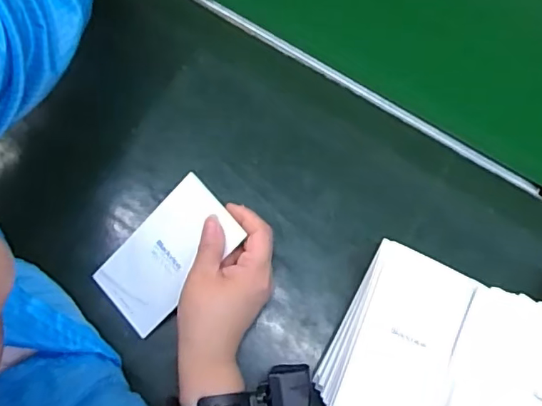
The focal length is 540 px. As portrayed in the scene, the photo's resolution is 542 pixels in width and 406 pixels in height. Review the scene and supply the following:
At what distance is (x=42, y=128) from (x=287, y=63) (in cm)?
23.9

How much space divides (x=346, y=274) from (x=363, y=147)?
118mm

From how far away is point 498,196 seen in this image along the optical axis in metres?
0.468

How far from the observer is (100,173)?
18.92 inches

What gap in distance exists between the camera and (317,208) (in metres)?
0.462

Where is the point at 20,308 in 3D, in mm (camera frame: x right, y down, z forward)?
(-128, 54, 274)

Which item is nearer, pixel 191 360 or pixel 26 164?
pixel 191 360

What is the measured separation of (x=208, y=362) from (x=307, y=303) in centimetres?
10.3

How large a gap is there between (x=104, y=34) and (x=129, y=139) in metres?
0.113

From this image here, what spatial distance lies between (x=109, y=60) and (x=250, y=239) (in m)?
0.247

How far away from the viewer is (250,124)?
49.1 centimetres

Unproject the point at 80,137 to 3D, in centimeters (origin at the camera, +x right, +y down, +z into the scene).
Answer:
(-17.7, -6.0, 49.7)

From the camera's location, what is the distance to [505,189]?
47.3 cm

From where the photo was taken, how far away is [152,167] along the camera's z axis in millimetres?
475

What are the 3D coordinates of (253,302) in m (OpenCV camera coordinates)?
(-0.012, 0.070, 0.378)

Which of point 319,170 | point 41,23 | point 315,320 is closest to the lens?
point 41,23

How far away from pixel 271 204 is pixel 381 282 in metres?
0.127

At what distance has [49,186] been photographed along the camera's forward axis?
0.483 metres

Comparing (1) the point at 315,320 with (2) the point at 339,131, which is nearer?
(1) the point at 315,320

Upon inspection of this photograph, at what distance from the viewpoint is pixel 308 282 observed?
44.3 cm

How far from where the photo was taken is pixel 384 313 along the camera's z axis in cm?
37.5

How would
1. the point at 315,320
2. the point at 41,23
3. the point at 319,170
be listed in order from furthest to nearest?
the point at 319,170
the point at 315,320
the point at 41,23

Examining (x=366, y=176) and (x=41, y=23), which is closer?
(x=41, y=23)
